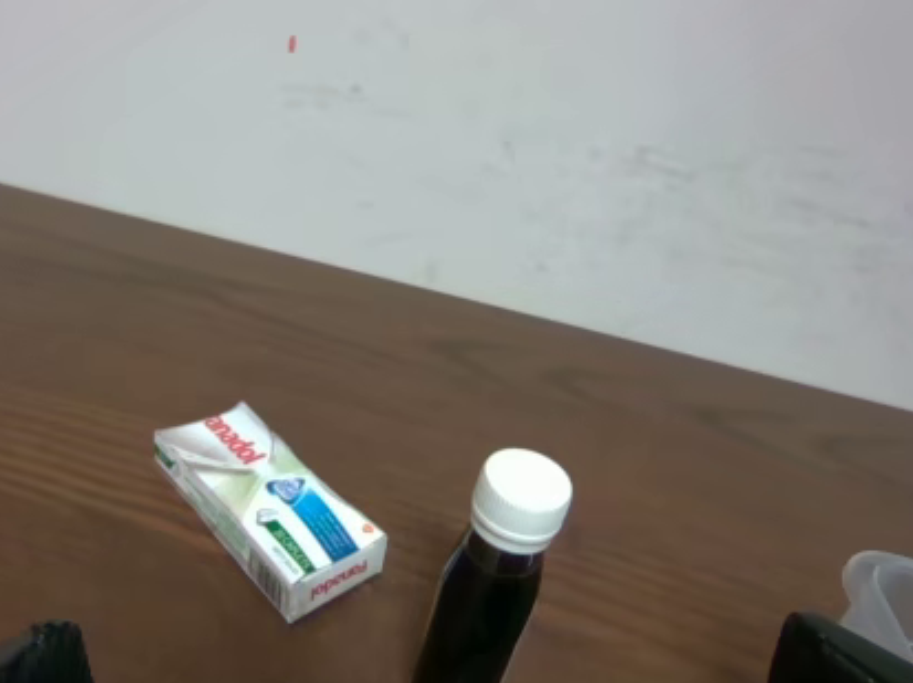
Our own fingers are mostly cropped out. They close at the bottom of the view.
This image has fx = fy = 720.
Q: Lateral offset, tool tip to the white cap? Answer in centimeters. Positive means left.
A: -3.5
Q: Left or right: which way must the jaws travel to line up with the smooth white Panadol packet?
A: left
Q: Robot self-check: advance 13 cm in gripper direction; still short of the smooth white Panadol packet?
A: Yep.
